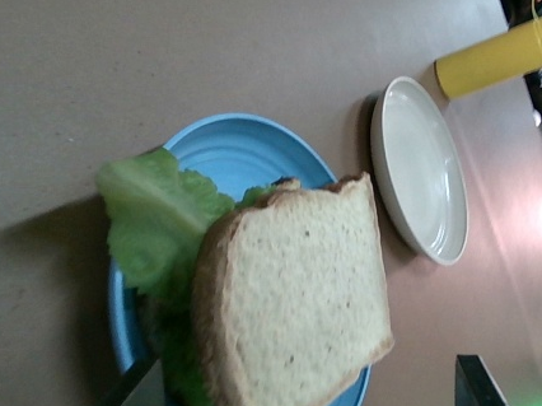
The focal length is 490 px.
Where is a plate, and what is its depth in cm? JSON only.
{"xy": [417, 168], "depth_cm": 55.3}
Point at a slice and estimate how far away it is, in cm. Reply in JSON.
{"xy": [290, 290], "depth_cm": 22.6}
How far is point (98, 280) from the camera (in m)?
0.21
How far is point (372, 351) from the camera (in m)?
0.27
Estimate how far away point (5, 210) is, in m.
0.19
